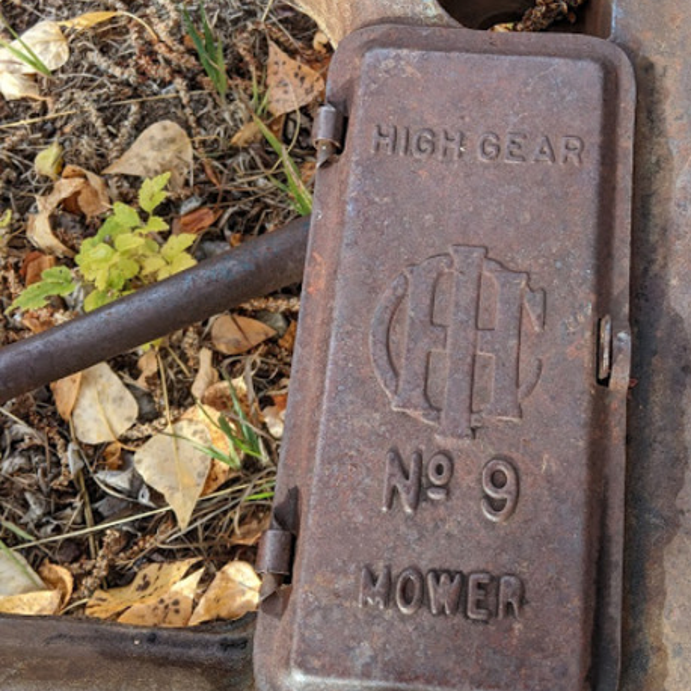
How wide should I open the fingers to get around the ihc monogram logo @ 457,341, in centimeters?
6.0
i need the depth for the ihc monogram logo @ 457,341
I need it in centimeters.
53.9
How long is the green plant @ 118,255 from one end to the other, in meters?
0.090
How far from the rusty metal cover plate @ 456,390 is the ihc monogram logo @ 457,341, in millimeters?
17
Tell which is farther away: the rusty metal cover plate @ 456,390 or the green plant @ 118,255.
green plant
